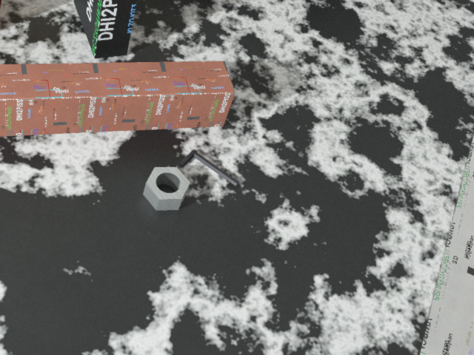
Operator: Estimate the distance between the camera and the nut at pixel (170, 180).
a. 36.8 in
b. 25.7 in
Robot: b.
Operator: Determine whether the spot at (139, 21) is located at a distance greater than 50 in from the camera.
a. No
b. Yes
Robot: a.
Operator: between the hex key at pixel (209, 165) and the spot at (460, 67) which is further from camera
a. the spot at (460, 67)
b. the hex key at pixel (209, 165)
Robot: a.
Operator: please estimate depth for the spot at (137, 103)
a. 25.8 in
b. 13.0 in
Robot: a.
Operator: Is the spot at (62, 79) less than 11 in out from the lens?
a. Yes
b. No
Robot: b.
Operator: From where this photo was taken, how far away is the spot at (61, 176)?
a. 25.2 in
b. 49.0 in
c. 95.6 in
Robot: a.
Operator: Depth reading at the spot at (49, 89)?
a. 11.5 in
b. 53.2 in
c. 24.7 in
Robot: c.
